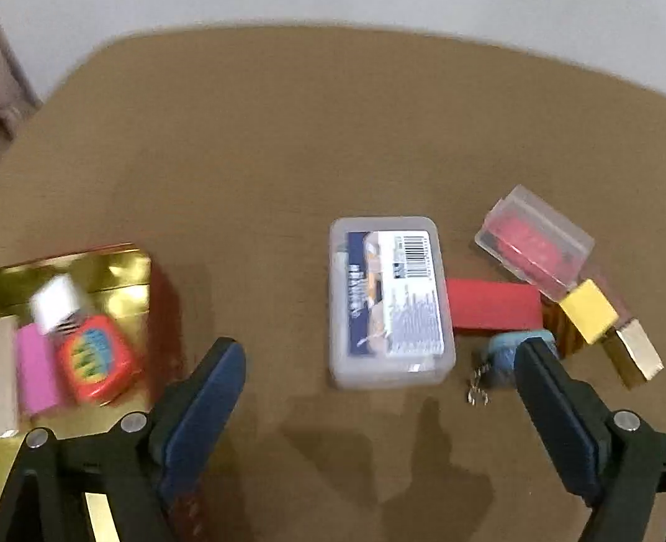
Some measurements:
Q1. Tell me how far it is between the surface at (579, 336) and the surface at (349, 474). In m, please.
A1. about 0.140 meters

Q2. Is it the case that the surface at (349, 474) is closer to the camera than the surface at (453, 91)? Reply YES or NO.
A2. YES

Q3. Answer this for the image: the surface at (579, 336) closer to the camera than the surface at (100, 128)? Reply YES or NO.
A3. YES

Q4. Measure how far the surface at (639, 244) and the surface at (663, 57) are from each other. In m, please.
A4. about 0.313 meters

Q5. Find the depth of the surface at (663, 57). In m, please.
A5. about 0.286 meters

Q6. how far away is the surface at (297, 364) from the camera in this shot
In m, please.
A6. about 0.203 meters

Q7. At what distance from the camera does the surface at (639, 244) appear? In m, please.
A7. about 0.220 meters

